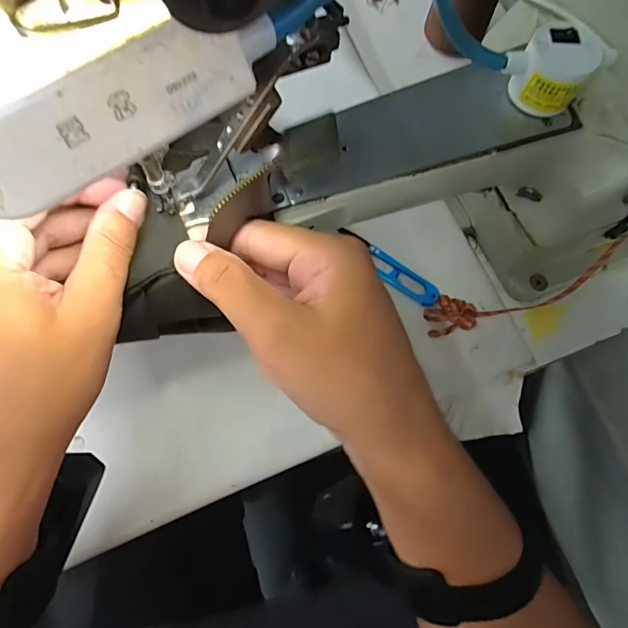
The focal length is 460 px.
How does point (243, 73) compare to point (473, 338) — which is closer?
point (243, 73)

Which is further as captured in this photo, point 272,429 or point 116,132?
point 272,429

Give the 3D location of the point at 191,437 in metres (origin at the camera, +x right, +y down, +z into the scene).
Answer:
(-0.088, 0.089, 0.327)

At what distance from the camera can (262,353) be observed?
0.609 ft

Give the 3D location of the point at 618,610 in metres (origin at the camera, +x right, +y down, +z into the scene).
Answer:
(0.438, 0.426, 0.656)

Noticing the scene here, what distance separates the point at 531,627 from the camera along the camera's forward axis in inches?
10.06

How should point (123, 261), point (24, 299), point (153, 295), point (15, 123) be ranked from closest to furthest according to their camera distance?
point (15, 123), point (24, 299), point (123, 261), point (153, 295)

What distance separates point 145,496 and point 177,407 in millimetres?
63

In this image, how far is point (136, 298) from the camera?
0.230m

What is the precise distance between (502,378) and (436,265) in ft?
0.348

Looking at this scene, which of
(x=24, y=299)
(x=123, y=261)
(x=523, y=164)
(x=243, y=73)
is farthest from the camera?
(x=523, y=164)

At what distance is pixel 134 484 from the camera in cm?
31.5

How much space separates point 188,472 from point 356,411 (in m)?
0.187

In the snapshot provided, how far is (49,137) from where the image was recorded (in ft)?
0.337

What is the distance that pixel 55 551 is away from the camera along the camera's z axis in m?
0.220

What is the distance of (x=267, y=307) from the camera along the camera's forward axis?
186 millimetres

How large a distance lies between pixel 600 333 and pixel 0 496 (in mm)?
414

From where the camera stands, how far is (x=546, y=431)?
2.186 feet

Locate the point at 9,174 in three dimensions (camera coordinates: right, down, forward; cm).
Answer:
(-6.9, -3.1, 10.3)

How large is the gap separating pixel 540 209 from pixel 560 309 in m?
0.101

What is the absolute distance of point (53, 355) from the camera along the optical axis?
0.587ft

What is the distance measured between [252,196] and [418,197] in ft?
0.337

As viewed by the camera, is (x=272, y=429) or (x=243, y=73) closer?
(x=243, y=73)
